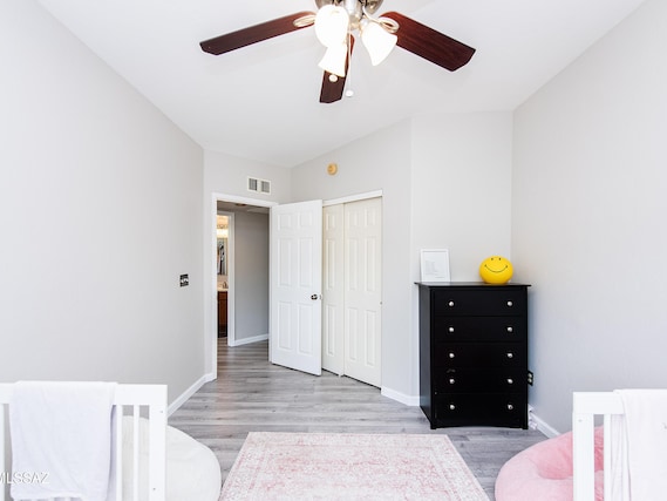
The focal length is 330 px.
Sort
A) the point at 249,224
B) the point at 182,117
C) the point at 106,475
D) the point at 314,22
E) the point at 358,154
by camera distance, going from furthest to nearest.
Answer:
the point at 249,224
the point at 358,154
the point at 182,117
the point at 314,22
the point at 106,475

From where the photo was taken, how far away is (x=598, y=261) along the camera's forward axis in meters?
2.04

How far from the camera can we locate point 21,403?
104 cm

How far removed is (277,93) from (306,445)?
2529mm

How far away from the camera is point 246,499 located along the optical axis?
5.85 ft

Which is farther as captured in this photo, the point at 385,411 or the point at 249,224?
the point at 249,224

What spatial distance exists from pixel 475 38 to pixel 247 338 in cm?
459

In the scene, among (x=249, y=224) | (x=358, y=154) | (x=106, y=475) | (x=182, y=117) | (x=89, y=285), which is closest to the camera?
(x=106, y=475)

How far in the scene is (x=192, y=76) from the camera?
2.14m

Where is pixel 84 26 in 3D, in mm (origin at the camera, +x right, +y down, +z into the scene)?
(-1287, -1159, 1649)

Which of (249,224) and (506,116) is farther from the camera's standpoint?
(249,224)

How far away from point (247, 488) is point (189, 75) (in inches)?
101

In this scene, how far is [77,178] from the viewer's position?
172cm

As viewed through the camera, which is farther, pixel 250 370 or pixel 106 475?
pixel 250 370

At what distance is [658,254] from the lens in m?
1.67

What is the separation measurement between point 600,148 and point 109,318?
3.16 metres

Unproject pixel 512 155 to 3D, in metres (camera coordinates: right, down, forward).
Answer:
(1.57, -0.83, 2.93)

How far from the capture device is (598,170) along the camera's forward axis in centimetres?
204

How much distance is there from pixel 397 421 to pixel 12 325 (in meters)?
2.53

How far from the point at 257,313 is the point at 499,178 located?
387 centimetres

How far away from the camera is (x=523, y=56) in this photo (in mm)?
2136

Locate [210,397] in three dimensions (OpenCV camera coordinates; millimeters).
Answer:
(-1183, 1404, 3097)

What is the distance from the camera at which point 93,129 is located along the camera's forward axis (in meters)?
1.84
